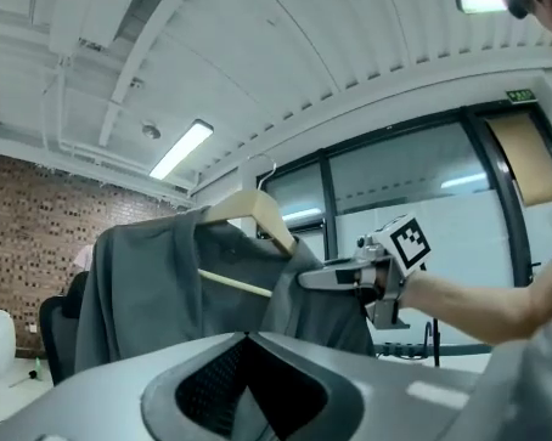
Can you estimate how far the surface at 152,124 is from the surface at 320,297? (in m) 2.02 m.
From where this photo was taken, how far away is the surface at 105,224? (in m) 1.85 m.
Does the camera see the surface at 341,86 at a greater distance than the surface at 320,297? Yes.
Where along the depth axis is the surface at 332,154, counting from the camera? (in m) 2.10 m.
